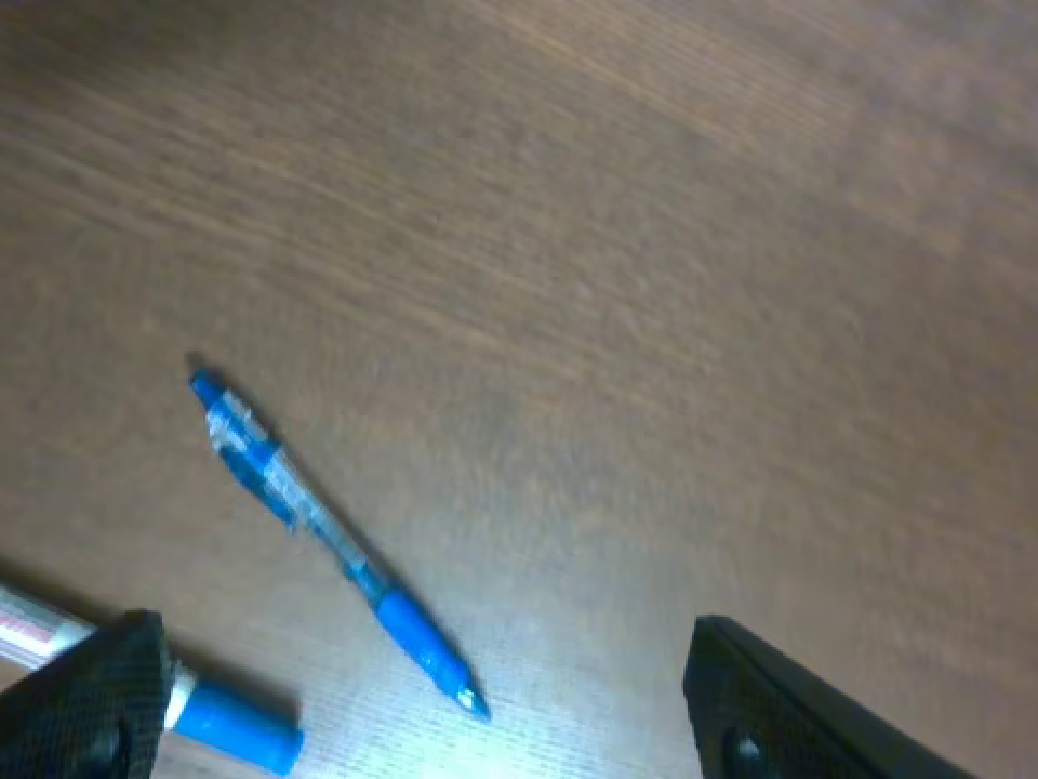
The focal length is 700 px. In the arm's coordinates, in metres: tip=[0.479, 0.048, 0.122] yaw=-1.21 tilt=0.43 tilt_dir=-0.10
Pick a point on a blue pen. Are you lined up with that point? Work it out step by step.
Blue pen: at (251, 453)
Where the gripper would land: (350, 478)
Offset right in the image ≈ -0.031 m
Offset up in the image ≈ 0.008 m
Image right, in the arm's axes = (cos(yaw), sin(yaw)) = (cos(-1.21), sin(-1.21)) = (0.353, -0.936)
Image up, in the arm's axes = (-sin(yaw), cos(yaw)) = (0.936, 0.353)
Move = offset right · image right + offset up · image up = -0.031 · (0.353, -0.936) + 0.008 · (0.936, 0.353) = (-0.003, 0.032) m
New position = tip + move = (0.479, 0.048) + (-0.003, 0.032) = (0.476, 0.080) m
Length of the move = √((-0.003)² + 0.032²) = 0.032 m
Lined up (within 0.02 m)? 0.032 ≥ 0.02, so no
